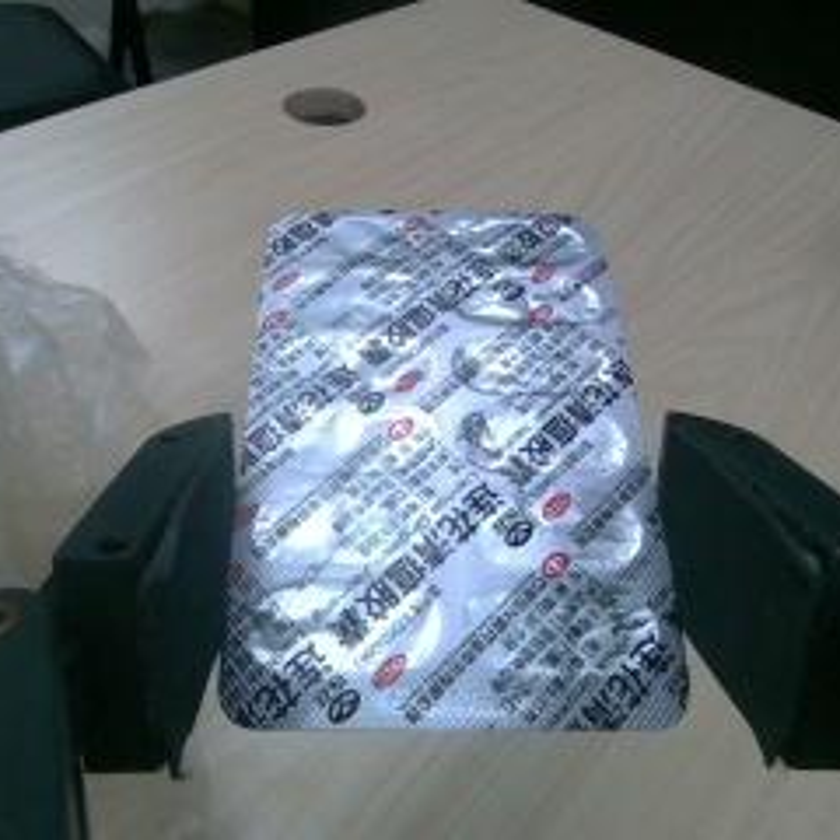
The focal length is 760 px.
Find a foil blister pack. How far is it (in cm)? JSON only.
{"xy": [453, 582], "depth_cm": 9.1}
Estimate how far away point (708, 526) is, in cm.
8.6
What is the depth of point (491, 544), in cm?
9.3
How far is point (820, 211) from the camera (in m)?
0.407
